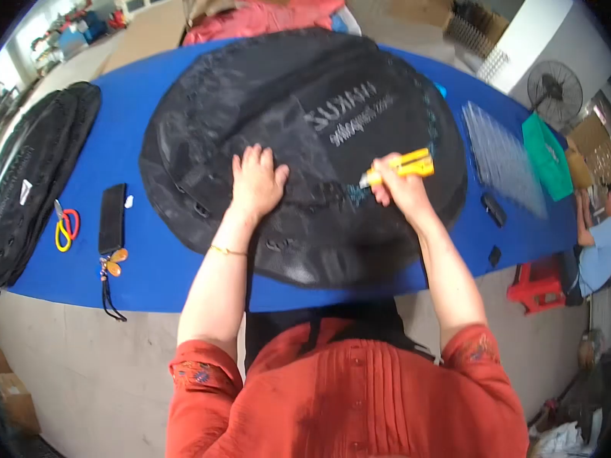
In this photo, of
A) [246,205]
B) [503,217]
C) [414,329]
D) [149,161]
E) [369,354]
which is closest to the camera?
[369,354]

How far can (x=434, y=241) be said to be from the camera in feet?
1.14

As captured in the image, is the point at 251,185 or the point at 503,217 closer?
the point at 251,185

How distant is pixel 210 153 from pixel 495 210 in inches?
29.49

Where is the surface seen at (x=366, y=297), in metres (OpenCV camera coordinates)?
(0.121, 0.134, 0.434)

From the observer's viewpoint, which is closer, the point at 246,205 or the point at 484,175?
the point at 246,205

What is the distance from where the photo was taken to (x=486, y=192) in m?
0.51

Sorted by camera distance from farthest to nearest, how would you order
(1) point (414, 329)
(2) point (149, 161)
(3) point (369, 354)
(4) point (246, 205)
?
(1) point (414, 329) → (2) point (149, 161) → (4) point (246, 205) → (3) point (369, 354)

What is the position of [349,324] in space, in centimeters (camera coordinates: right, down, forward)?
(8.4, 18.4, 41.7)

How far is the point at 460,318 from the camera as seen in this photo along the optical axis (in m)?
0.30

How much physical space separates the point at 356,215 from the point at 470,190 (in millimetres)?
363

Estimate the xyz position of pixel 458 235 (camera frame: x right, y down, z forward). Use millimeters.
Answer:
(363, 13, 470)

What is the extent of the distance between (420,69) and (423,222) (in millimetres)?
715

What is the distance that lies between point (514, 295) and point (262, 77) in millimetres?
1994

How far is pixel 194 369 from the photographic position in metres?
0.23

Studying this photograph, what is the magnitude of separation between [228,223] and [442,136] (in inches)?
24.00

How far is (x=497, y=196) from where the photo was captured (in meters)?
0.51

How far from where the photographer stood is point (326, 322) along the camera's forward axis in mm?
428

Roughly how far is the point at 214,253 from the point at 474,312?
43.7cm

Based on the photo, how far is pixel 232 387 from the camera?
0.776ft

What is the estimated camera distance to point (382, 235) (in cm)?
43.5

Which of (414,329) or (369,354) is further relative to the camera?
(414,329)

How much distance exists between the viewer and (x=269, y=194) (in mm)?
391
